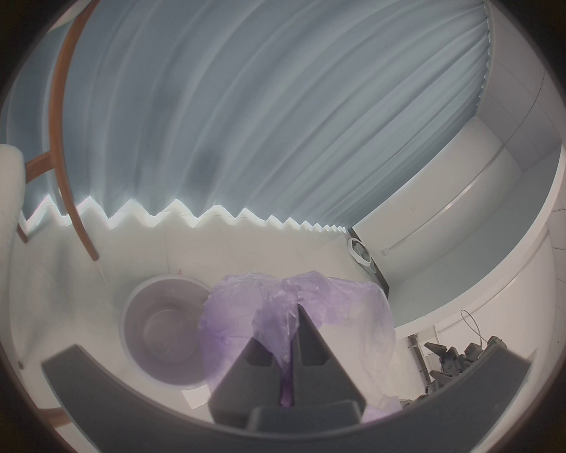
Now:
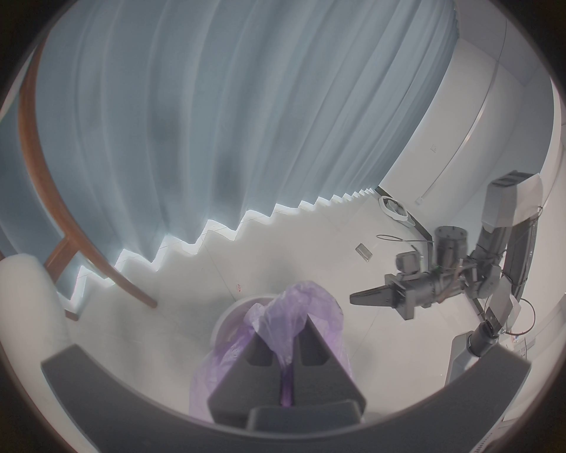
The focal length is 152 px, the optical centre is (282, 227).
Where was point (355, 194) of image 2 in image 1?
[326, 227]
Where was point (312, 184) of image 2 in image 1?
[285, 203]
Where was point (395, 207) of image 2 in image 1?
[362, 251]
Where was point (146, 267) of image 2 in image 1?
[102, 221]
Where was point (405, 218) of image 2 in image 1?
[368, 263]
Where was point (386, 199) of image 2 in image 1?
[355, 241]
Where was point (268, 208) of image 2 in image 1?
[236, 209]
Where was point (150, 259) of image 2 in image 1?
[109, 215]
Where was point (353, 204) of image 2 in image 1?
[322, 236]
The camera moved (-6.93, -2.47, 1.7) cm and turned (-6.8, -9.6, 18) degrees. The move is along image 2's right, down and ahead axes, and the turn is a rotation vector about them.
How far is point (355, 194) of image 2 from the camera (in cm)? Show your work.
In image 1: (326, 227)
Lens distortion: small
Without the rotation = (326, 227) rotated by (6.8, 9.6, -18) degrees = (350, 190)
Disparity in x = 350 - 355 = -5 px, too small to triangulate
Depth ≈ 153.6 cm
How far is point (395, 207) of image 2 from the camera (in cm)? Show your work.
In image 1: (362, 251)
Lens distortion: too large to triangulate
Depth ≈ 161.5 cm
